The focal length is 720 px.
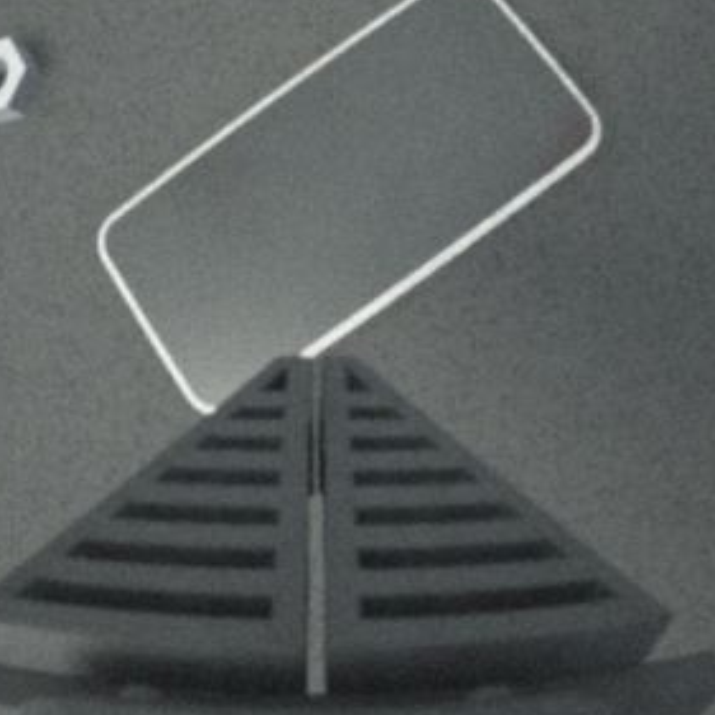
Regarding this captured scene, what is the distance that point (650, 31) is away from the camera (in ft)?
0.651

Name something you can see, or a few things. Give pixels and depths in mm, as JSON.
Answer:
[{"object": "phone", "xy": [347, 187], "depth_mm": 203}]

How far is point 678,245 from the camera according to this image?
0.201 meters

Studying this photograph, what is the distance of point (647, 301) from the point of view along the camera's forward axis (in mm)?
203

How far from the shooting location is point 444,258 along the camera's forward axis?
0.662ft

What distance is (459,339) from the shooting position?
210 mm

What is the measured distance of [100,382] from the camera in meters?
0.223

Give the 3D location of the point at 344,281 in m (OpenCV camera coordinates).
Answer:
(-0.004, -0.022, 0.204)

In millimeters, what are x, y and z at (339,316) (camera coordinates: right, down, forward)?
(-5, -12, 205)

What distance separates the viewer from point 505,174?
7.79 inches

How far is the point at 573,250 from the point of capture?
0.205 meters
